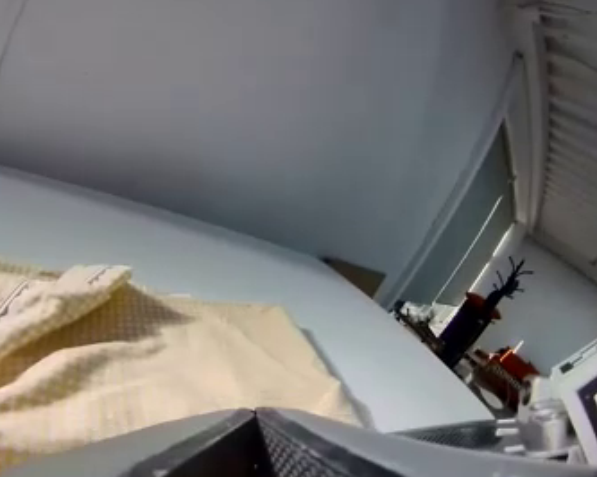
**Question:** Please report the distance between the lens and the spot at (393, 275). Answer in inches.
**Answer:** 63.1 in

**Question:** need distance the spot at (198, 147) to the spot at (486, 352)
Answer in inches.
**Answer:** 223.4 in

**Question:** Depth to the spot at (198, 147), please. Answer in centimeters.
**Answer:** 60.0 cm

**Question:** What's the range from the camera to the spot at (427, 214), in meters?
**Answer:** 1.491 m

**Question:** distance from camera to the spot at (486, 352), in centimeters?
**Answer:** 427.8 cm

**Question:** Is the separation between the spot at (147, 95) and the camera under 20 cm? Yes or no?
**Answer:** No

